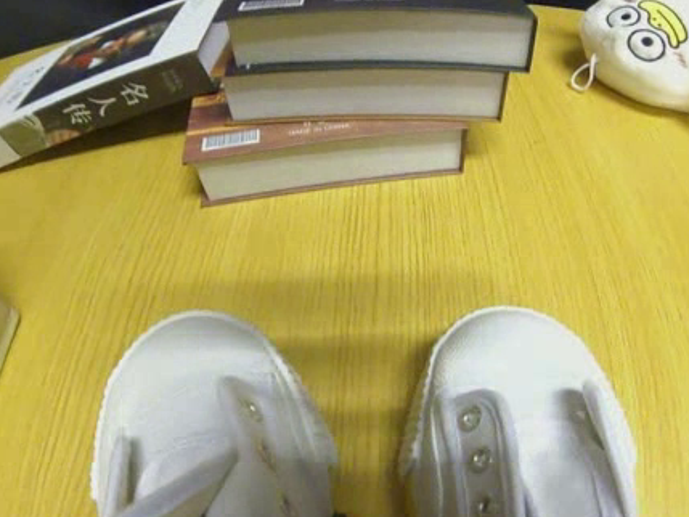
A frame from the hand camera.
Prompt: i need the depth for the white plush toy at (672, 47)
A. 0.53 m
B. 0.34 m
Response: B

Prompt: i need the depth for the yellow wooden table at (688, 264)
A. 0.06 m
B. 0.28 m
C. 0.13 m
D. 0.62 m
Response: B

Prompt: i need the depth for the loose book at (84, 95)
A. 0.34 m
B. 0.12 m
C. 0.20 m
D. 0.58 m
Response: A

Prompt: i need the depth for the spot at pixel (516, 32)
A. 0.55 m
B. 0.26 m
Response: B

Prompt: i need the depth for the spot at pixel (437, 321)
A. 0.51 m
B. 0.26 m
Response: B

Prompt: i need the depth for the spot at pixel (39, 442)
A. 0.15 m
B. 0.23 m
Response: B

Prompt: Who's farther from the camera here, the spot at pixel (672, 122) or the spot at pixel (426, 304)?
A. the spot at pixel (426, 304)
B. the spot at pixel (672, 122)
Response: B

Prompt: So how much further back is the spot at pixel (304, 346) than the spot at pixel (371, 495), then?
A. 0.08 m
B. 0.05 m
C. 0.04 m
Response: B

